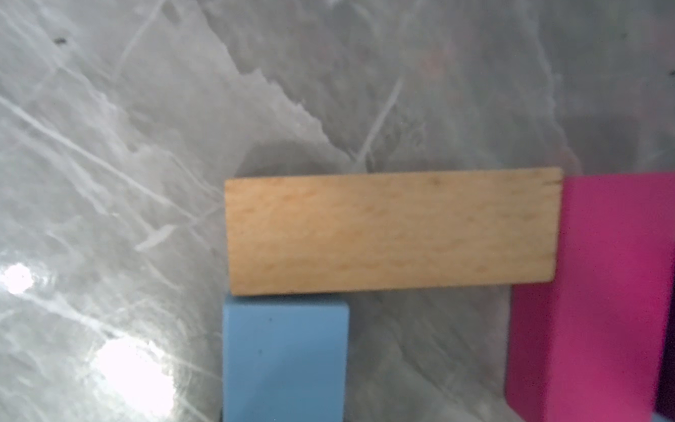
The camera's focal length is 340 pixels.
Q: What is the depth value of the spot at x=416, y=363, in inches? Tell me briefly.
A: The spot at x=416, y=363 sits 3.8 inches from the camera.
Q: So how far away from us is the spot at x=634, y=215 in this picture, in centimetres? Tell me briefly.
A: The spot at x=634, y=215 sits 8.7 centimetres from the camera.
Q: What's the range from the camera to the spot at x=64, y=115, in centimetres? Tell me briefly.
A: The spot at x=64, y=115 appears at a camera distance of 7.5 centimetres.
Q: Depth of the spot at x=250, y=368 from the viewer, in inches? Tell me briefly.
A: Looking through the camera, the spot at x=250, y=368 is about 2.8 inches away.
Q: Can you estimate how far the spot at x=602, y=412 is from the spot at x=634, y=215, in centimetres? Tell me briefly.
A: The spot at x=634, y=215 and the spot at x=602, y=412 sit about 4.5 centimetres from each other.
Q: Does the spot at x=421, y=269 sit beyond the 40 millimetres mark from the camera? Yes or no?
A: Yes.
